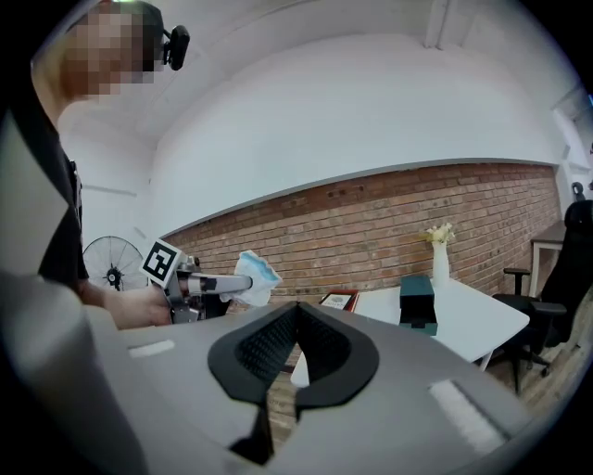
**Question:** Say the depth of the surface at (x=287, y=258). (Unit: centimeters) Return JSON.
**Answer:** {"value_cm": 92.7}

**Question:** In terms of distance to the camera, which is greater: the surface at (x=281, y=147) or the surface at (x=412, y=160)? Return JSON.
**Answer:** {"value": "surface at (x=281, y=147)"}

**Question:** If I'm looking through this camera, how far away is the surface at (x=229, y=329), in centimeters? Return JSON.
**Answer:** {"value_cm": 6.1}

